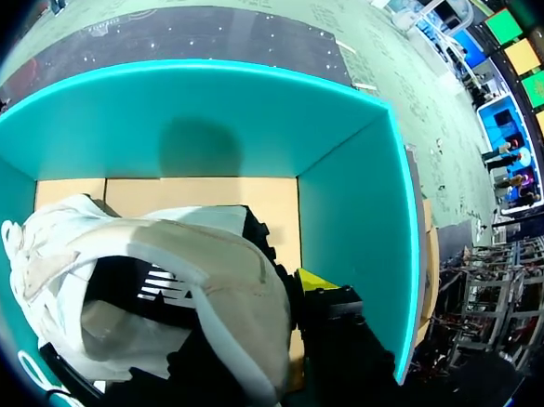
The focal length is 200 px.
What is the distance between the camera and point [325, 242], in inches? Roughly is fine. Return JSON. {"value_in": 6}
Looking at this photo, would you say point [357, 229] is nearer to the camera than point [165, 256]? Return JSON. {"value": false}
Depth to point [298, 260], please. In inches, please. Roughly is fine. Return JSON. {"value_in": 8}
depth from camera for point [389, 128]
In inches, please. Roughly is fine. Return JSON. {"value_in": 4}
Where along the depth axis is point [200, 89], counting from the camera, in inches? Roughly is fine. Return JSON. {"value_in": 3}
